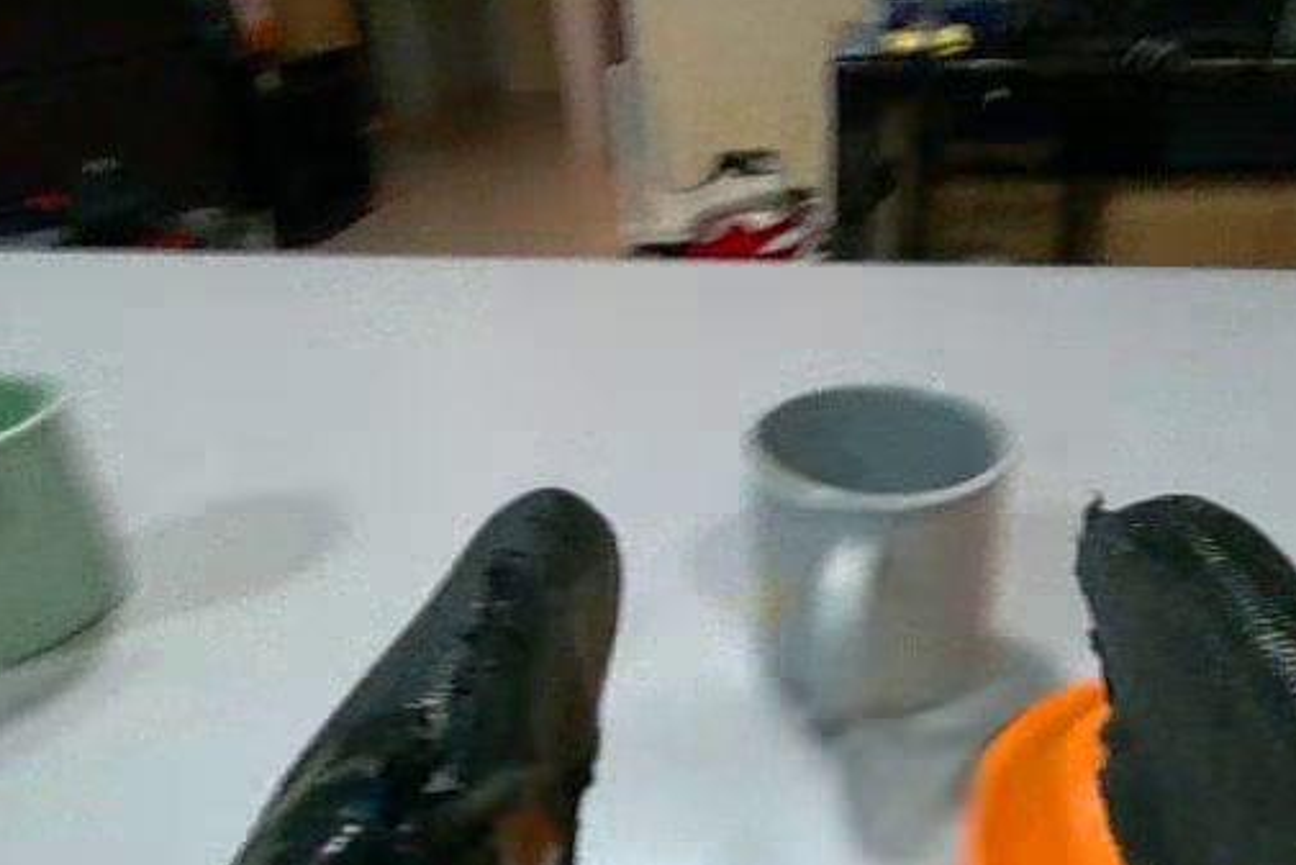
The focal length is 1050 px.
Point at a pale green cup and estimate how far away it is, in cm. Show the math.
Location: (24, 519)
Edge pixels: (42, 381), (42, 655)
Apparent size = 655 - 381 = 274 px
Actual size ≈ 9.7 cm
Depth = focal length * actual size / apparent size = 1050 * 9.7 / 274 = 37.2 cm
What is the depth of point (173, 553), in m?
0.42
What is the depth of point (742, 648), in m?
0.35
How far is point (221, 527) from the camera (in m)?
0.44
